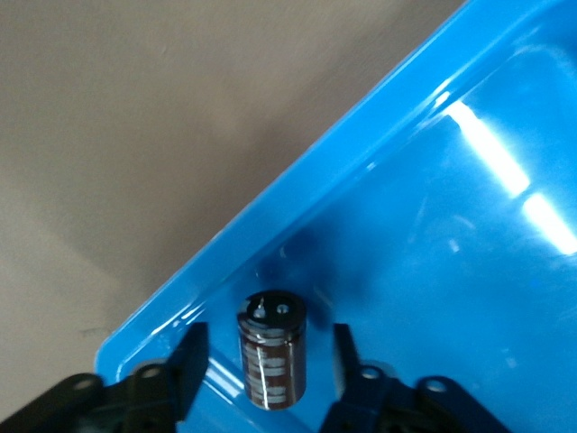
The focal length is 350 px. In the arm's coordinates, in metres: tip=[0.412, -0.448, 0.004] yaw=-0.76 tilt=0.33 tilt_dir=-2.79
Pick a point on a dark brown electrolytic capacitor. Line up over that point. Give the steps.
Dark brown electrolytic capacitor: pixel (272, 346)
Where the gripper would land: (269, 352)
Offset right in the image ~ 0.008 m
Offset up in the image ~ 0.028 m
Image right, in the arm's axes = (cos(yaw), sin(yaw)) = (cos(-0.76), sin(-0.76)) = (0.725, -0.689)
Image up, in the arm's axes = (-sin(yaw), cos(yaw)) = (0.689, 0.725)
Move = offset right * image right + offset up * image up = 0.008 * (0.725, -0.689) + 0.028 * (0.689, 0.725) = (0.025, 0.015) m
Goal = tip + move = (0.412, -0.448) + (0.025, 0.015) = (0.437, -0.433) m
Length of the move = sqrt(0.025**2 + 0.015**2) = 0.029 m
Lined up before moving (within 0.02 m)? 0.029 >= 0.02, so no
